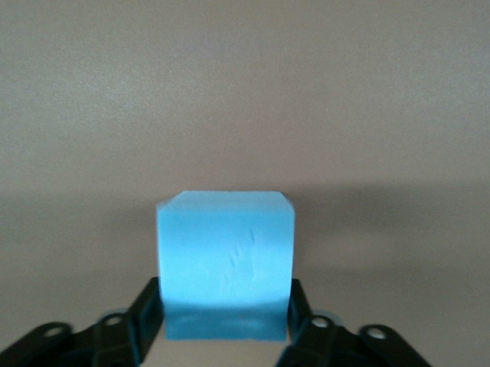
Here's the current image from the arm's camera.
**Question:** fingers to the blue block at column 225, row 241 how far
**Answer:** 5.3 cm

